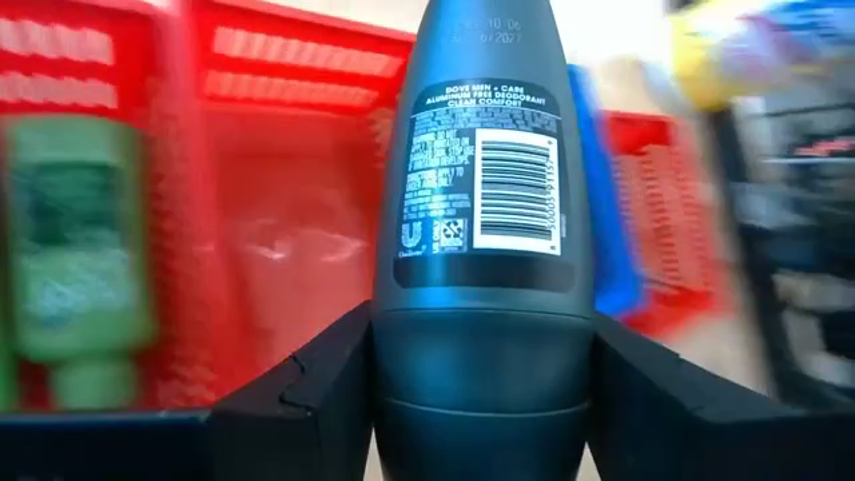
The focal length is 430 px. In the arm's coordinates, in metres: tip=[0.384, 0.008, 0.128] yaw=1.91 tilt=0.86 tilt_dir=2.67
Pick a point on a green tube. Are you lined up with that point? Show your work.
Green tube: pixel (74, 254)
Spot straight below the gripper: (266, 327)
Error right in the picture ≈ -0.081 m
Error up in the picture ≈ 0.025 m
Picture right, in the arm's axes = (cos(yaw), sin(yaw)) = (cos(1.91), sin(1.91)) = (-0.333, 0.943)
Picture up, in the arm's axes = (-sin(yaw), cos(yaw)) = (-0.943, -0.333)
Move = error right * picture right + error up * picture up = -0.081 * (-0.333, 0.943) + 0.025 * (-0.943, -0.333) = (0.003, -0.085) m
Goal = tip + move = (0.384, 0.008) + (0.003, -0.085) = (0.387, -0.077) m
Length of the move = sqrt(0.003^2 + (-0.085)^2) = 0.085 m
Lined up (within 0.02 m)? 0.085 >= 0.02, so no
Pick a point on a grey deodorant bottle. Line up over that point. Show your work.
Grey deodorant bottle: pixel (481, 241)
Spot straight below the gripper: (266, 327)
Error right in the picture ≈ -0.023 m (measured in the arm's xy plane; from this camera angle, the point appears right of the landing spot)
Error up in the picture ≈ 0.013 m
Picture right, in the arm's axes = (cos(yaw), sin(yaw)) = (cos(1.91), sin(1.91)) = (-0.333, 0.943)
Picture up, in the arm's axes = (-sin(yaw), cos(yaw)) = (-0.943, -0.333)
Move = error right * picture right + error up * picture up = -0.023 * (-0.333, 0.943) + 0.013 * (-0.943, -0.333) = (-0.005, -0.026) m
Goal = tip + move = (0.384, 0.008) + (-0.005, -0.026) = (0.379, -0.018) m
Length of the move = sqrt((-0.005)^2 + (-0.026)^2) = 0.026 m
Lined up already (within 0.02 m)? 0.026 >= 0.02, so no
